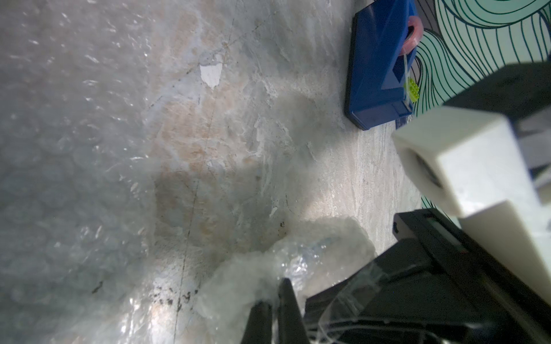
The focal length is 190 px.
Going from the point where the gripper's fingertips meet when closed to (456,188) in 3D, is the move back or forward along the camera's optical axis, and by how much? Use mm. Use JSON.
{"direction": "back", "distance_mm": 33}

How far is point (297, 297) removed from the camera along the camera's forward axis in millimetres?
122

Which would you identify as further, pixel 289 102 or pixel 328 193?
pixel 328 193

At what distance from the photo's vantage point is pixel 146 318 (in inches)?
4.29

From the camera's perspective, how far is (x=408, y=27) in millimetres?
240

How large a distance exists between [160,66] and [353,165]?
25.1 cm

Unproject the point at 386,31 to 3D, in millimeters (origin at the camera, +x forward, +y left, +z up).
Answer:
(242, -143, 168)

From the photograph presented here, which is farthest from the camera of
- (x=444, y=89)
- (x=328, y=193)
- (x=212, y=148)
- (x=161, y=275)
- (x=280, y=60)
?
(x=444, y=89)

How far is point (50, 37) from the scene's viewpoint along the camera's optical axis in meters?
0.087

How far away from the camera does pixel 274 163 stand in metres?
0.176

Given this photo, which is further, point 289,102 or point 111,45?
point 289,102

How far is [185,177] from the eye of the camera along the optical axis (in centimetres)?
12.4

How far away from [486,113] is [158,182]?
150 mm

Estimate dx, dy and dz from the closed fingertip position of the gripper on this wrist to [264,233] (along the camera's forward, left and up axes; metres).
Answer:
(0.072, 0.007, 0.002)

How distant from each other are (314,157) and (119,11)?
0.185m

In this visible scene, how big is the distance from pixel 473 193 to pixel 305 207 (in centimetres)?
14.8

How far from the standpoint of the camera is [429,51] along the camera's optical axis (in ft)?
1.634

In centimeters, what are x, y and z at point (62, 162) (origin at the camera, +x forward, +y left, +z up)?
(8.9, 9.7, 0.5)

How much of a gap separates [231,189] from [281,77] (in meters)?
0.112

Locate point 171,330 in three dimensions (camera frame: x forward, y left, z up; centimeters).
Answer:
(11.7, 6.2, -9.0)

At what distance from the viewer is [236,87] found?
15.1cm

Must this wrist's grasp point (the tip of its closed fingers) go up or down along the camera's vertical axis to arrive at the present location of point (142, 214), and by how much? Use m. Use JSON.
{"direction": "up", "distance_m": 0.029}

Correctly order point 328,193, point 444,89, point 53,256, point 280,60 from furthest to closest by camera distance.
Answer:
point 444,89 > point 328,193 > point 280,60 > point 53,256

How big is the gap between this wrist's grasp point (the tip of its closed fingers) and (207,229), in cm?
6.1

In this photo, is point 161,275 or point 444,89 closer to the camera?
point 161,275

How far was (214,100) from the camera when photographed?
0.138m

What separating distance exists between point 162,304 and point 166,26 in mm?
158
